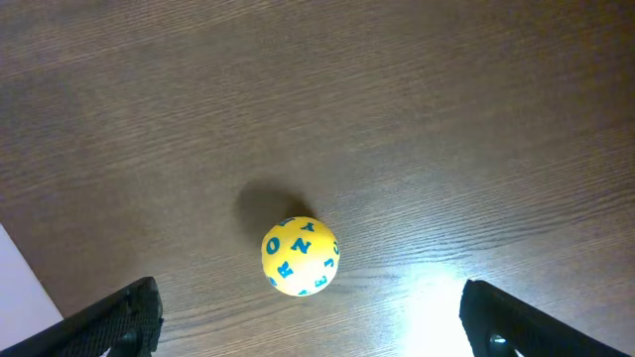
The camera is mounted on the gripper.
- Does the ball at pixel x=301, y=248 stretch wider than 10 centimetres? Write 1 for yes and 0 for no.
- 0
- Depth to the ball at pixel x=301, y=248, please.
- ~24.6 centimetres
